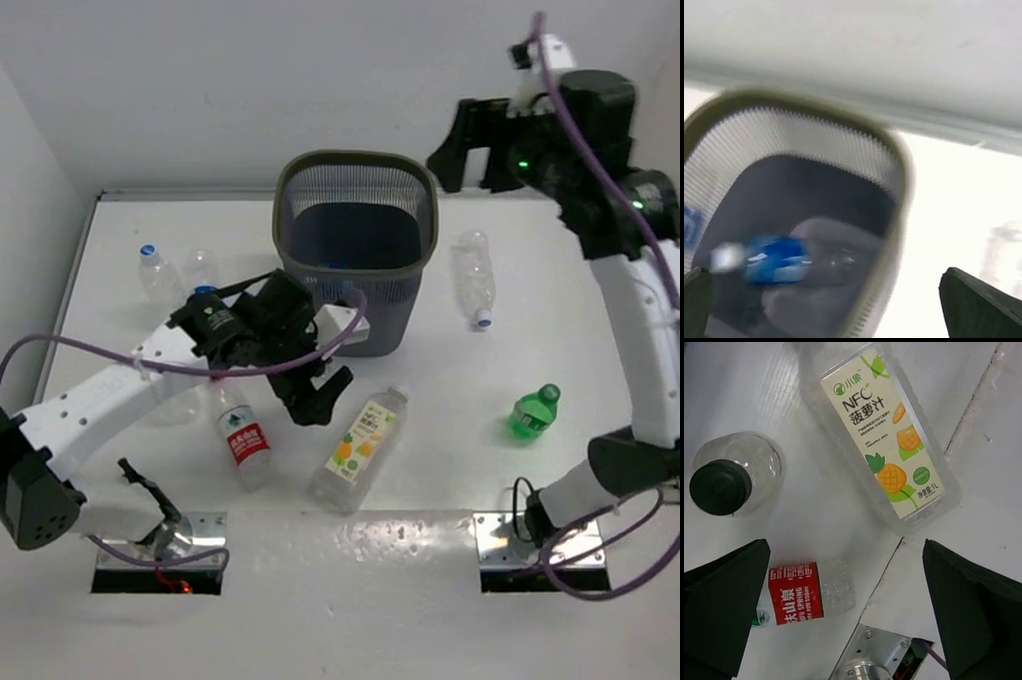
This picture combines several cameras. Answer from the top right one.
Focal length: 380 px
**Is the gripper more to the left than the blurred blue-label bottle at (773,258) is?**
No

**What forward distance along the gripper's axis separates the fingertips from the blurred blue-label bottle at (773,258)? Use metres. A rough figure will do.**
0.20

